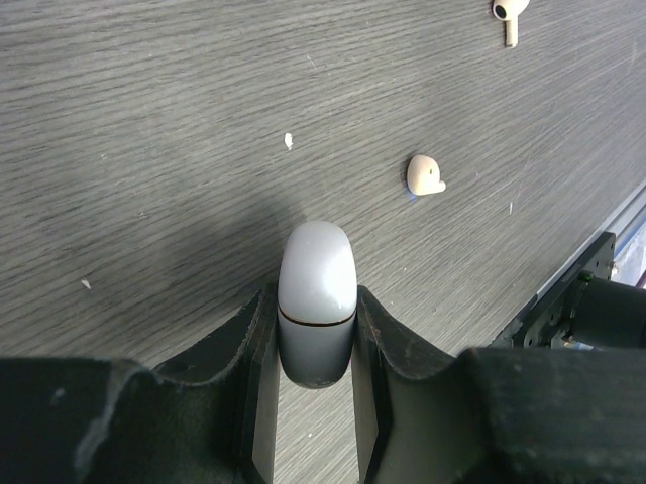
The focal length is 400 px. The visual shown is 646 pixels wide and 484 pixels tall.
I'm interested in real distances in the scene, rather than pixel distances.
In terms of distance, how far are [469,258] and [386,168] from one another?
0.10 meters

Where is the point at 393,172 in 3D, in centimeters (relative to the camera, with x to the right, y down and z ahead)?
(3.2, -3.3, 18.4)

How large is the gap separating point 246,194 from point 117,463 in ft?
0.36

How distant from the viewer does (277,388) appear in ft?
0.40

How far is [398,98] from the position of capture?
0.18 metres

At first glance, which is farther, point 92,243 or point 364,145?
point 364,145

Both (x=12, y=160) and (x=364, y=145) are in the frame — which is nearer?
(x=12, y=160)

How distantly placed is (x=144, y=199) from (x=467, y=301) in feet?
0.68

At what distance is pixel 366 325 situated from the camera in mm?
100

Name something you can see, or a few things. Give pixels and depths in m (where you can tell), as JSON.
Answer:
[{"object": "white charging case", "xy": [317, 292], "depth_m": 0.107}, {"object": "white earbud", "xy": [508, 12]}, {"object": "cream earbud", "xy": [424, 174], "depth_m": 0.181}]

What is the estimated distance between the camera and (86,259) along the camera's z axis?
0.11 metres

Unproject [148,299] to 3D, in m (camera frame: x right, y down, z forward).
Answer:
(-0.055, 0.018, 0.124)

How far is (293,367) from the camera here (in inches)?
4.43

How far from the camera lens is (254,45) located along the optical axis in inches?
5.05

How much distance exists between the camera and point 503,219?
0.862 ft

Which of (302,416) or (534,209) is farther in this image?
(534,209)

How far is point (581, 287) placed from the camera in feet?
1.14

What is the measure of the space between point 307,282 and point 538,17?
0.782 feet
